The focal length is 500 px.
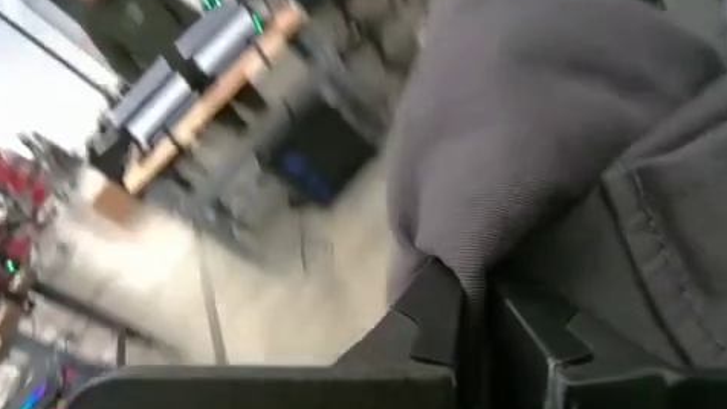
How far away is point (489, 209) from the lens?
90mm

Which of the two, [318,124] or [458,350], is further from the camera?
[318,124]

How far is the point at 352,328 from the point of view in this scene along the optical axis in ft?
6.63

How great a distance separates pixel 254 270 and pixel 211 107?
3.010 feet

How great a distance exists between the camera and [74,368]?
2.46 metres

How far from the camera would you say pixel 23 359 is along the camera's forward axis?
251.8cm

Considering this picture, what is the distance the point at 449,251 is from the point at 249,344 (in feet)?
8.12

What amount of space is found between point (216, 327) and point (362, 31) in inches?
73.24

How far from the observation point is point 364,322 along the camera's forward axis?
1995 millimetres

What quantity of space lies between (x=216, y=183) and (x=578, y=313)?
276.2cm

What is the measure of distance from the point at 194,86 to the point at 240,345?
1272 mm

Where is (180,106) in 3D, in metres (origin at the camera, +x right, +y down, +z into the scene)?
(-0.882, -0.482, 2.500)

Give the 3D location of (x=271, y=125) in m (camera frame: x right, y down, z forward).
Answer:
(-0.471, -0.408, 2.616)

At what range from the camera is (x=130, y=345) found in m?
2.94

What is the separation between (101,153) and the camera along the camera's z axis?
277.3 cm

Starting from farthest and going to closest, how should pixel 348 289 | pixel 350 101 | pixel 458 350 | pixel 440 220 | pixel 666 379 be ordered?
pixel 350 101
pixel 348 289
pixel 440 220
pixel 458 350
pixel 666 379

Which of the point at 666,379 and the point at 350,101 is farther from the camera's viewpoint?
the point at 350,101

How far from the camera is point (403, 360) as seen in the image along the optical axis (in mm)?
62

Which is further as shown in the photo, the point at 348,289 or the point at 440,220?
the point at 348,289

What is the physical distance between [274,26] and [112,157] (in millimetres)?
1160

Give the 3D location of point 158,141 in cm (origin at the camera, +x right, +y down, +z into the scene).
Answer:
(-98.8, -30.9, 250.1)

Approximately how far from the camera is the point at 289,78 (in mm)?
2721

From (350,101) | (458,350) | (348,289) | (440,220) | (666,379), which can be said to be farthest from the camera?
(350,101)
